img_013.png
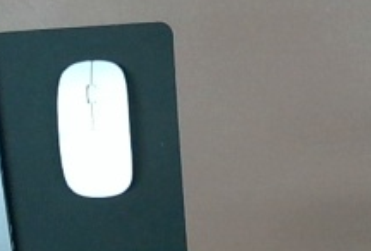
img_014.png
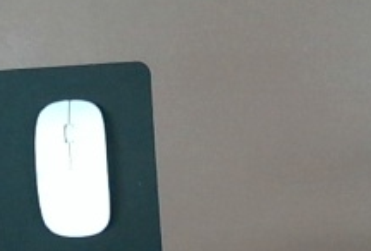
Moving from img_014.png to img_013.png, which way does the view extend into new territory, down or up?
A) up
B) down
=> B)
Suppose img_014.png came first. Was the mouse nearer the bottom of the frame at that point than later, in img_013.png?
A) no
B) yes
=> B)
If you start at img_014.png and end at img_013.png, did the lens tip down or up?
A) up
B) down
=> B)
